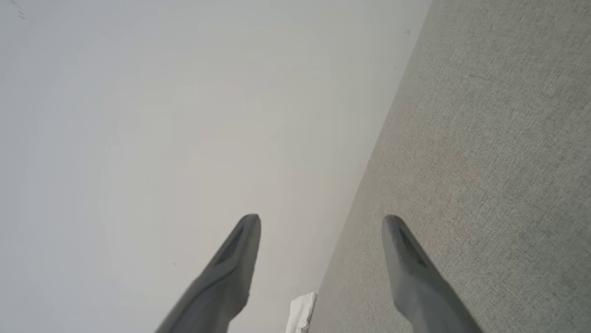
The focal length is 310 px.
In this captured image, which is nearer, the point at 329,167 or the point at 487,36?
the point at 487,36

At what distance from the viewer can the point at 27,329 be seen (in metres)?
0.866

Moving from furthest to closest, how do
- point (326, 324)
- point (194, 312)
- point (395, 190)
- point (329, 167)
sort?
point (329, 167), point (326, 324), point (395, 190), point (194, 312)

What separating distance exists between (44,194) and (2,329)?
0.487 metres

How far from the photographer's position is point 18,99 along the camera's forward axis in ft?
2.038

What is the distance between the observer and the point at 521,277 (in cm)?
15.2

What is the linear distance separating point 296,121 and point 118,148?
370 millimetres

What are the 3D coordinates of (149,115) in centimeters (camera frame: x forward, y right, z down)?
(63.3, -28.6, -10.0)

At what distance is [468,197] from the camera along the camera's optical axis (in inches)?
7.98

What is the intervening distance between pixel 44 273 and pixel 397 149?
2.994 ft

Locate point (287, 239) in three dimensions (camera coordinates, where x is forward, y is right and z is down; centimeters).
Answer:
(74.4, -1.8, 17.4)

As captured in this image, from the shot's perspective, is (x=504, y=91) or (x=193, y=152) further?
(x=193, y=152)

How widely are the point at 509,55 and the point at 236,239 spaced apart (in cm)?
21.1

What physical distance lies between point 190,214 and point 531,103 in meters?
0.684

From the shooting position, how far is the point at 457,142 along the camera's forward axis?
22.7 cm

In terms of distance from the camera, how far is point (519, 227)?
160 millimetres

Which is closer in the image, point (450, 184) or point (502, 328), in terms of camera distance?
point (502, 328)

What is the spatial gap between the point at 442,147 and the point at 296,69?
0.402 m

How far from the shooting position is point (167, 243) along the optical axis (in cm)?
75.4

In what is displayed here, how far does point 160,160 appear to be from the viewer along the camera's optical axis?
2.197 ft

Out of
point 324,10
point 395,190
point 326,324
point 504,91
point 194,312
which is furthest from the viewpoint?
point 324,10

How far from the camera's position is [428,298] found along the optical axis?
0.077 m

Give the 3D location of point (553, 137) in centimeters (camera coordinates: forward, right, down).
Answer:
(15.1, 13.5, -1.5)
